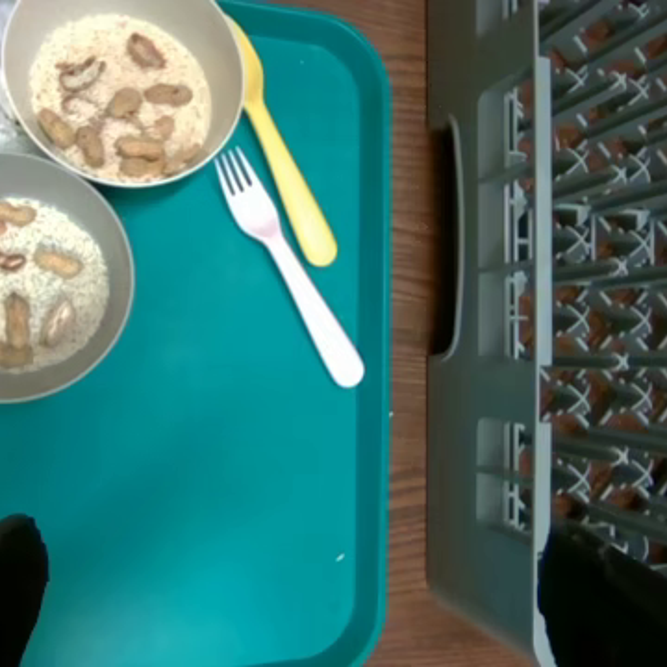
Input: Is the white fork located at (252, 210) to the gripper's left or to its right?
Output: For the white fork located at (252, 210), it's left.
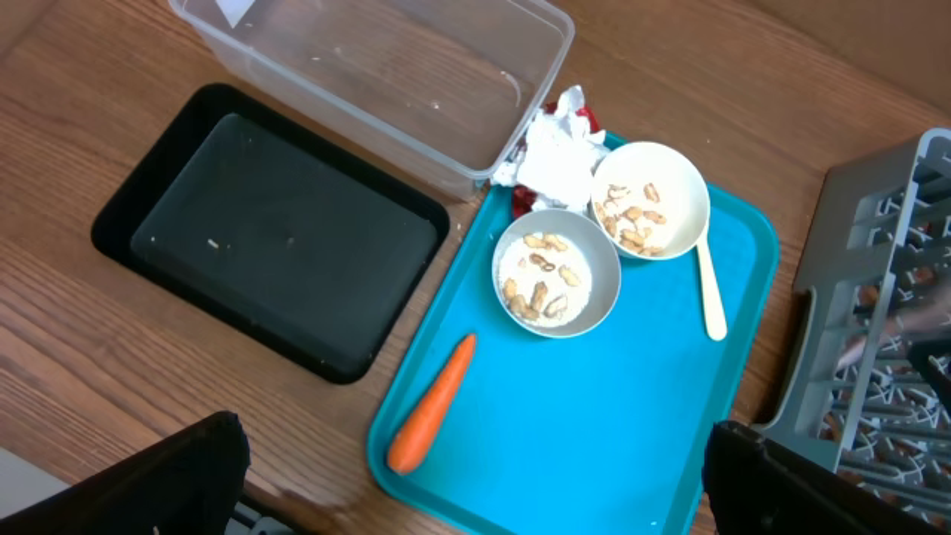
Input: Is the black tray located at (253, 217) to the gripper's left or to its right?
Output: For the black tray located at (253, 217), it's left.
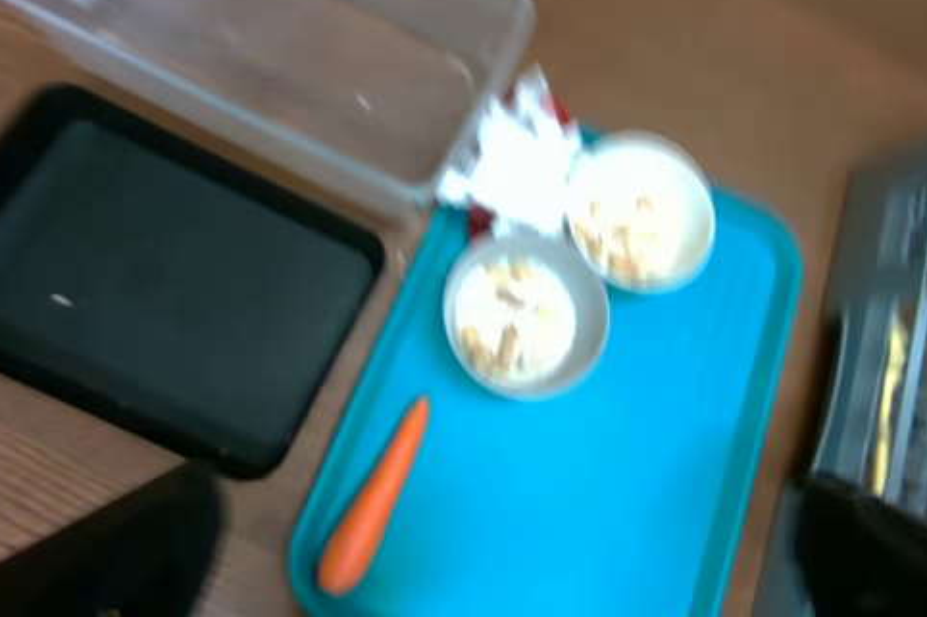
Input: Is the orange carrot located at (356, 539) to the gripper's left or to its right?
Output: For the orange carrot located at (356, 539), it's left.
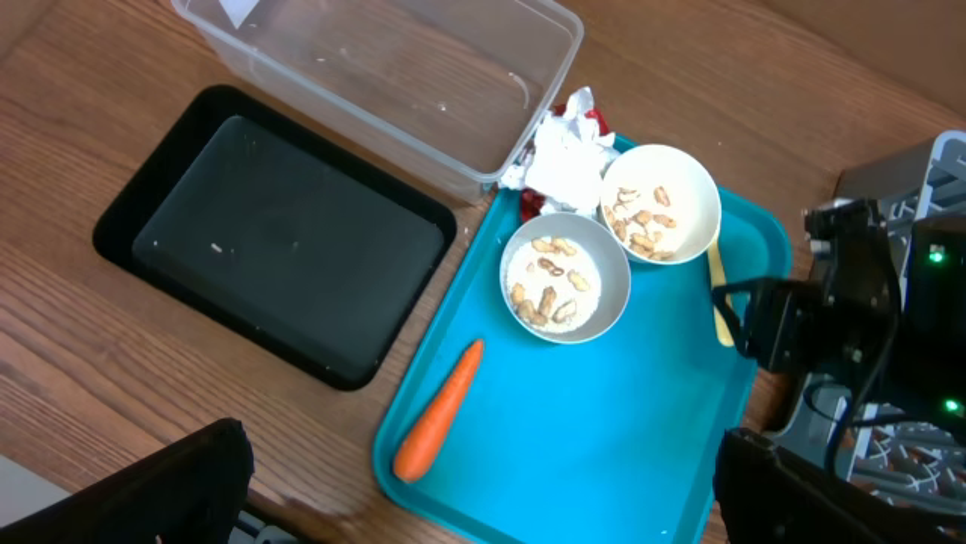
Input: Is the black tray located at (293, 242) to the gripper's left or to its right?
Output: For the black tray located at (293, 242), it's left.
